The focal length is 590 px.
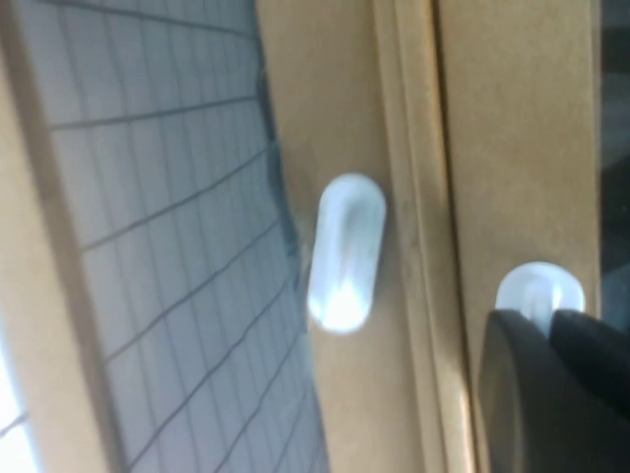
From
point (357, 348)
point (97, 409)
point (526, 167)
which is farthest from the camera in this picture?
point (97, 409)

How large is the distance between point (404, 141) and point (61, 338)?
119mm

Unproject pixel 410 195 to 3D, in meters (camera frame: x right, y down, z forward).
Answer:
(0.023, -0.010, 0.129)

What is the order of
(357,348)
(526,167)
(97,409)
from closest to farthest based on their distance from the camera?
(526,167), (357,348), (97,409)

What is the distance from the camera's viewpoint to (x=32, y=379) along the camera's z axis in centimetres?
18.9

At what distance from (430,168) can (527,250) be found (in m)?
0.026

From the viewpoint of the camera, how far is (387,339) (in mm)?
146

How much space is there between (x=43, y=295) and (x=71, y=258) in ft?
0.045

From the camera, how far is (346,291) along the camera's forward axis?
0.140 m

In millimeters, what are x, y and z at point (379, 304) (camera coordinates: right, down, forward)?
(18, 15, 144)

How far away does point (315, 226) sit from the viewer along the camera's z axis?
142 mm

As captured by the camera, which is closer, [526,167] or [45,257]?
[526,167]

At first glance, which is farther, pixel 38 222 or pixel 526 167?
pixel 38 222

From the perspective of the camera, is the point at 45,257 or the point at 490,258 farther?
the point at 45,257

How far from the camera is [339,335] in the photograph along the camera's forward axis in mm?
150

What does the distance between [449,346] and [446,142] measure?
47mm

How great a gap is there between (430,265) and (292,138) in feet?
0.140

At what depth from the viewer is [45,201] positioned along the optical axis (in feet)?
0.556

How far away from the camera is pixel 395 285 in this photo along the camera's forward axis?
0.141 meters

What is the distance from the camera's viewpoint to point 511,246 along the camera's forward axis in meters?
0.125

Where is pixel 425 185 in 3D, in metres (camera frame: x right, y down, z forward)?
(0.025, -0.012, 0.127)

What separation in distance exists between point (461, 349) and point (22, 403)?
0.465 ft

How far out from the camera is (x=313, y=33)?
129 millimetres
